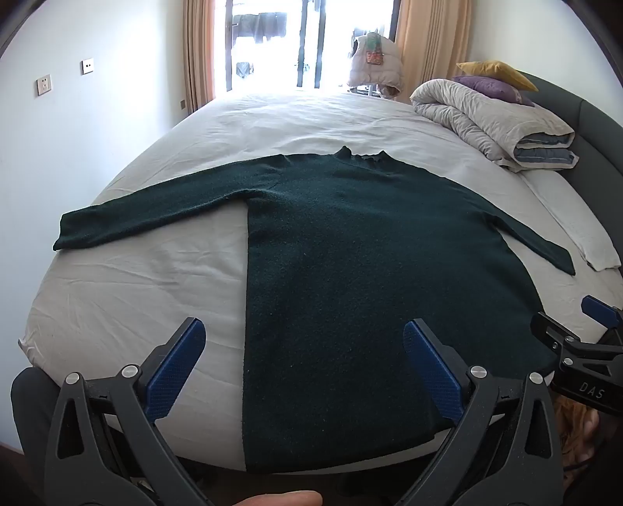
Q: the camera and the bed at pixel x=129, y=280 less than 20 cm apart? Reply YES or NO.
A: NO
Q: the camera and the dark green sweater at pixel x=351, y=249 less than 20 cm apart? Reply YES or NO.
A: NO
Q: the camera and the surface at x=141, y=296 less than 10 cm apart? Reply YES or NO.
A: NO
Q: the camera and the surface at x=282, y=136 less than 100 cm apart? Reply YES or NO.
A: YES
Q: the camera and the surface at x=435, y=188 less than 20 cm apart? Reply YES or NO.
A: NO
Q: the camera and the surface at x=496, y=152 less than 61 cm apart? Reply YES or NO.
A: NO
